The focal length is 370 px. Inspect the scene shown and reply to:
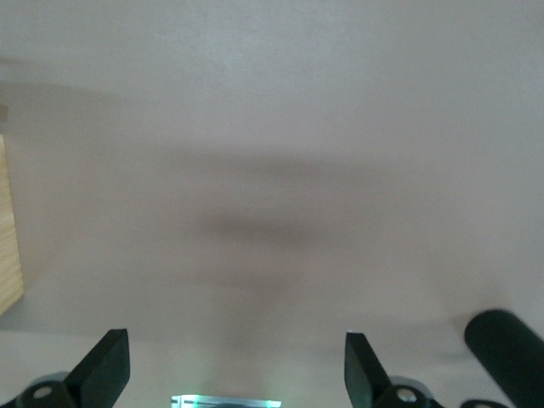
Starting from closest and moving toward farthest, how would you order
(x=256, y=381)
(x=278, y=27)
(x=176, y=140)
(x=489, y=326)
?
(x=278, y=27)
(x=176, y=140)
(x=489, y=326)
(x=256, y=381)

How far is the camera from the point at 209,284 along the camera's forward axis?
57.6cm

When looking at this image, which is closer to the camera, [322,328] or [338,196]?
[338,196]

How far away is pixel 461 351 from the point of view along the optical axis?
2.074 ft

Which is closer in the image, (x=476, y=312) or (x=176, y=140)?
(x=176, y=140)

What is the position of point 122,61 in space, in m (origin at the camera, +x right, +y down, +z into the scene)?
(-0.194, -0.186, 0.472)

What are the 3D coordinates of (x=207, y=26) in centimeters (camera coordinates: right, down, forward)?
(-8.2, -22.6, 46.3)

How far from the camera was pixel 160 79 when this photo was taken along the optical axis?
0.48 m

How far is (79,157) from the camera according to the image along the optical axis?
0.51 meters

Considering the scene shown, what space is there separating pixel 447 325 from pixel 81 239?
1.985ft

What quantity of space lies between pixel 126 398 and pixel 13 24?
609 mm

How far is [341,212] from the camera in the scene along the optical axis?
54.7cm

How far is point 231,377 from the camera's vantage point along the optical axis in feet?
2.08

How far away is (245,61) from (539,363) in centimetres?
55.4

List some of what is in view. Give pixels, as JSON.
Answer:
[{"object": "black cable", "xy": [517, 357]}]

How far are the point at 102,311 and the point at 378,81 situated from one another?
0.54 metres

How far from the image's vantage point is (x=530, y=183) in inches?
21.39

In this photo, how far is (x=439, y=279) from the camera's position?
58.7cm
